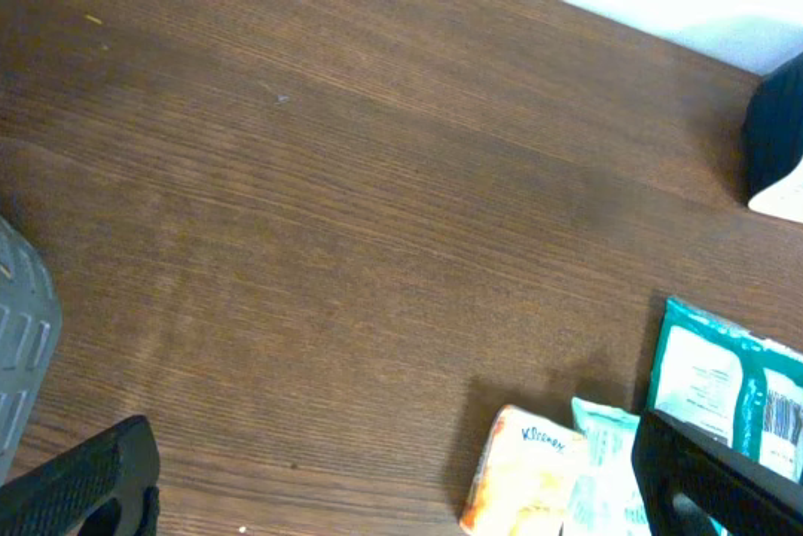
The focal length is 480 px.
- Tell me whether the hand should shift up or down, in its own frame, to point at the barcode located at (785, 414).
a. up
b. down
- b. down
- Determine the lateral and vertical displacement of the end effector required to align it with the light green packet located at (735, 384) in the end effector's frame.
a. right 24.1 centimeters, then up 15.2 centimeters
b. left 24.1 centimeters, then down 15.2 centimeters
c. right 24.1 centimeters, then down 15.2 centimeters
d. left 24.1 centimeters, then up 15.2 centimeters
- c. right 24.1 centimeters, then down 15.2 centimeters
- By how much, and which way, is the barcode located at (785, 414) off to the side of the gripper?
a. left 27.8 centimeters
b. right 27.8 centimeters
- b. right 27.8 centimeters
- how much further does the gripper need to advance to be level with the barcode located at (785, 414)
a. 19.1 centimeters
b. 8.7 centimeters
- a. 19.1 centimeters
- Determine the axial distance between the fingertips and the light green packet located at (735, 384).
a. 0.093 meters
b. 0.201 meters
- b. 0.201 meters
